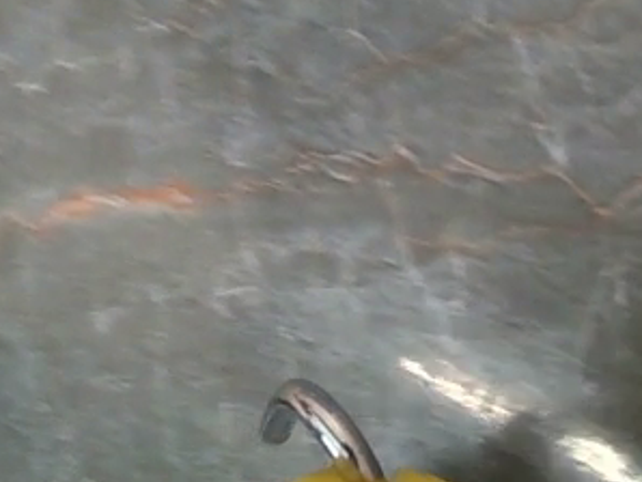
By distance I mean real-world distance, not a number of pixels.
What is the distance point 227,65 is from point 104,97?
39 millimetres

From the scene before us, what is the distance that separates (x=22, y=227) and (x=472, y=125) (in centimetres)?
12.7

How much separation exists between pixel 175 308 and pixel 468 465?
0.226 ft

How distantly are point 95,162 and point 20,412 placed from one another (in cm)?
7.1

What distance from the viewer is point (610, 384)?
106 millimetres

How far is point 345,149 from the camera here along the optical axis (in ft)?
0.437

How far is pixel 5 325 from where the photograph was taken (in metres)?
0.214

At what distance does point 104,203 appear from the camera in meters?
0.180

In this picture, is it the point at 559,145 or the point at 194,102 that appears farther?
the point at 194,102

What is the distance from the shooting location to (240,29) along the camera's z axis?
14.7cm

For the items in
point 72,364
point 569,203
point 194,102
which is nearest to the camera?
point 569,203

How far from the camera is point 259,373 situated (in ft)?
0.499

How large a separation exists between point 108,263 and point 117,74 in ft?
0.130

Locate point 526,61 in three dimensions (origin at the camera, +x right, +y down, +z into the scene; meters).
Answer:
(0.027, -0.024, 0.110)

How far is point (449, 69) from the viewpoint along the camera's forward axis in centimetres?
11.8

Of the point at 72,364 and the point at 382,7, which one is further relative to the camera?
the point at 72,364

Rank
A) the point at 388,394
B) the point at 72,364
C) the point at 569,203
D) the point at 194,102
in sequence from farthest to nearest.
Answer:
the point at 72,364 > the point at 194,102 > the point at 388,394 > the point at 569,203

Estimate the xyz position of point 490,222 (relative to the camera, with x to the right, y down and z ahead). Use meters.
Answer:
(0.024, -0.003, 0.116)

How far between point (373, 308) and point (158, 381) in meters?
0.060

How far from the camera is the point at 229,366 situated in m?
0.157

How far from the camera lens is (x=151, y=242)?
170mm

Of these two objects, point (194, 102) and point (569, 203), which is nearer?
point (569, 203)

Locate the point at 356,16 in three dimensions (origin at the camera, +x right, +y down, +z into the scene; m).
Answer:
(0.006, -0.035, 0.129)
